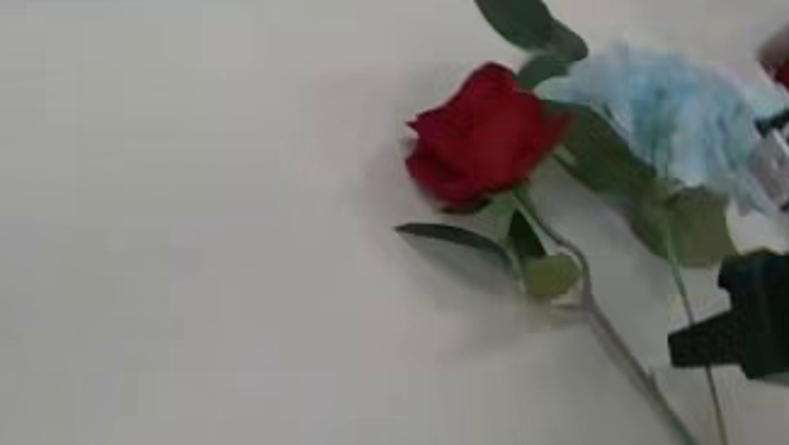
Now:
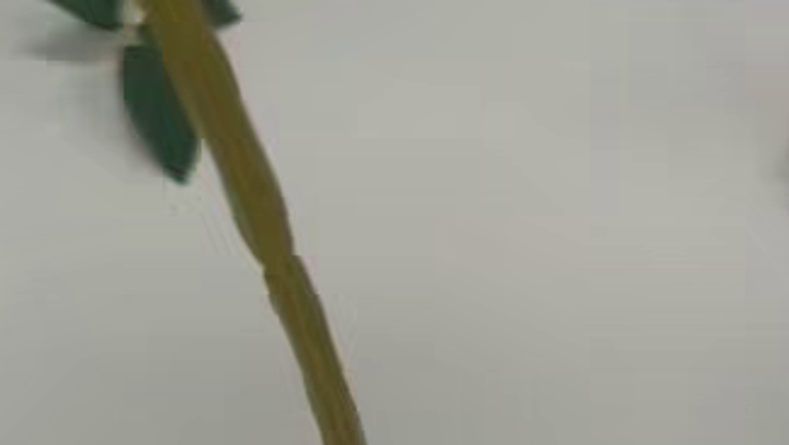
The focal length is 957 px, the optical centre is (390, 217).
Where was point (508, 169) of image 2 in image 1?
[21, 263]
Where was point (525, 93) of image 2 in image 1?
[41, 149]
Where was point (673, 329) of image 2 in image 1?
[244, 433]
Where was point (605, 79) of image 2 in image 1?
[148, 110]
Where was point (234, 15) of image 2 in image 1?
out of view
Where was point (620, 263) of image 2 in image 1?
[175, 362]
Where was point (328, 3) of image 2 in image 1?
out of view
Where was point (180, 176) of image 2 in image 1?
out of view
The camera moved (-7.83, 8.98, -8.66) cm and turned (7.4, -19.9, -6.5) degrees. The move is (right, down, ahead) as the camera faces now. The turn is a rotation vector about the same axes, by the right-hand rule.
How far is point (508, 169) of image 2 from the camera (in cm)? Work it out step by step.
Same point in image 1: (21, 263)
Lens distortion: small
Corrected for the turn = (21, 263) rotated by (-7.4, 19.9, 6.5) degrees = (358, 360)
Disparity in y = 360 - 169 = 191 px
Pixels from centre = 360 - 217 = 143 px
Depth = (focal length · move down - pixels from centre · move ahead) / disparity = (957 · 8.98 - 143 · (-8.66)) / 191 = (8593.86 - (-1238.38)) / 191 = 9832.24 / 191 = 51.5 cm
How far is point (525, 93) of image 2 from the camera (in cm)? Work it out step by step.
Same point in image 1: (41, 149)
Lens distortion: small
Corrected for the turn = (41, 149) rotated by (-7.4, 19.9, 6.5) degrees = (390, 256)
Disparity in y = 256 - 93 = 163 px
Pixels from centre = 256 - 217 = 39 px
Depth = (focal length · move down - pixels from centre · move ahead) / disparity = (957 · 8.98 - 39 · (-8.66)) / 163 = (8593.86 - (-337.74)) / 163 = 8931.6 / 163 = 54.8 cm
